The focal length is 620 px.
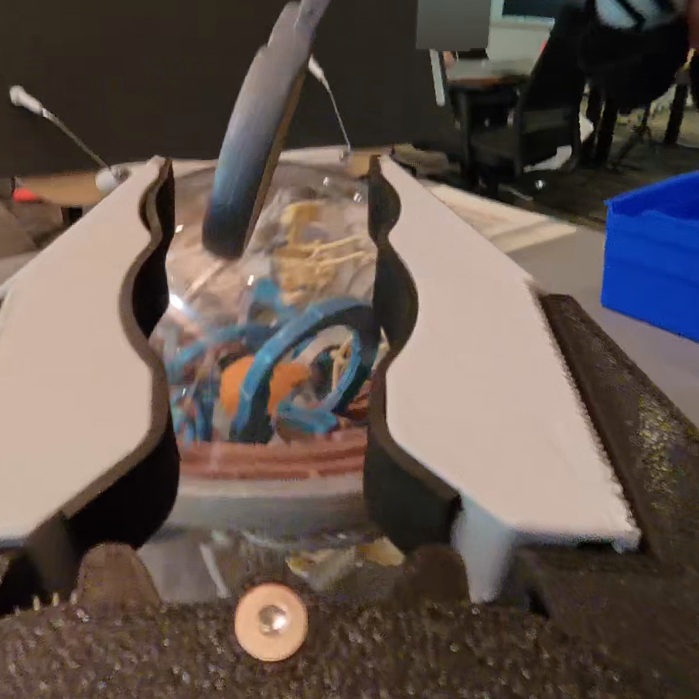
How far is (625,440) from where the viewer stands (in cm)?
8.0

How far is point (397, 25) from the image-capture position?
539 millimetres

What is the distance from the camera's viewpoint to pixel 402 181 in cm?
11.9

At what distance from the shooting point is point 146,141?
0.431 m

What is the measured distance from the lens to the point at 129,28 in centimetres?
41.3

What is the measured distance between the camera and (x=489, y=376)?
8.5cm

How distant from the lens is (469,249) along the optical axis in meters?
0.106

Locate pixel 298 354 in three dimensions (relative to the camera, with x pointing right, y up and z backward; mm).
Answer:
(-17, 1, -191)

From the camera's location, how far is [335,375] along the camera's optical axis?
0.190 m

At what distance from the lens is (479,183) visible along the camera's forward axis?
288.7 centimetres
